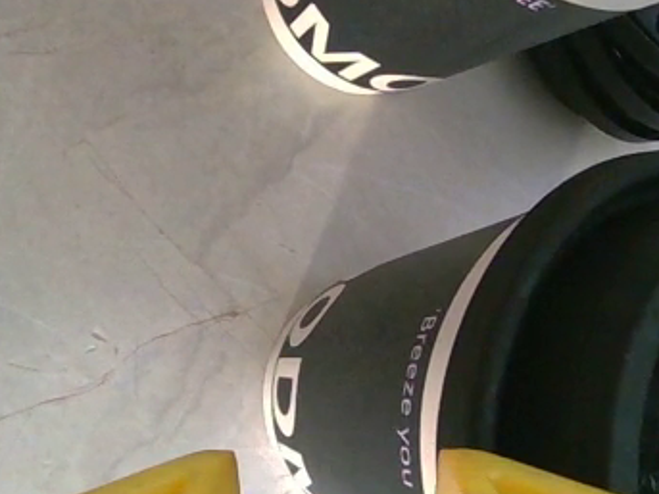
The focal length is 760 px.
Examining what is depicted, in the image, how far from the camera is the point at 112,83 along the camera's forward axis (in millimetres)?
191

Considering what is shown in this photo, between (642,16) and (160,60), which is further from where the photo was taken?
(642,16)

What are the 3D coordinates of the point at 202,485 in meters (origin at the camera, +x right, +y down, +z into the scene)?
(-0.013, 0.025, 0.081)

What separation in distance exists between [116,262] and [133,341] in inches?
0.78

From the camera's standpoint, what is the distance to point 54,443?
177mm

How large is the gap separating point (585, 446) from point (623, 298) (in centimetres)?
2.0

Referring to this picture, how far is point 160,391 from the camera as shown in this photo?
189 millimetres

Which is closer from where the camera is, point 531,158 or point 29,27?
point 29,27

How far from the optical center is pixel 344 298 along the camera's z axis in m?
0.175

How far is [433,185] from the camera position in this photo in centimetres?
23.1

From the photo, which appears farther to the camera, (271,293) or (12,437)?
(271,293)

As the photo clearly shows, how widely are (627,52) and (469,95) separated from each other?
4.9 centimetres

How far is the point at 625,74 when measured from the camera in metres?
0.219

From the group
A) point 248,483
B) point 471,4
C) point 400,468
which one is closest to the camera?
point 400,468

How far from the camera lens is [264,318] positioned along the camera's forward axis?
0.203m

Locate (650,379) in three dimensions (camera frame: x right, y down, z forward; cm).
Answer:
(4.1, 1.7, 9.8)

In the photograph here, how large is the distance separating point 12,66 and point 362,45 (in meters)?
0.085

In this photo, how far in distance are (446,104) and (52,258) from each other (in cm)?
12.7

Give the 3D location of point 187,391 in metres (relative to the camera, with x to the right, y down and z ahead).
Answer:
(-0.036, 0.036, 0.192)

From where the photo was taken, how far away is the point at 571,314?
4.01 inches

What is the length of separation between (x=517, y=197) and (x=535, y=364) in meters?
0.151

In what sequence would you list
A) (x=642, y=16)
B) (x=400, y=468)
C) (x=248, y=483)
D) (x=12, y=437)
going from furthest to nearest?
(x=642, y=16) > (x=248, y=483) > (x=12, y=437) > (x=400, y=468)

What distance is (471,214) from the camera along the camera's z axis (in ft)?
0.776
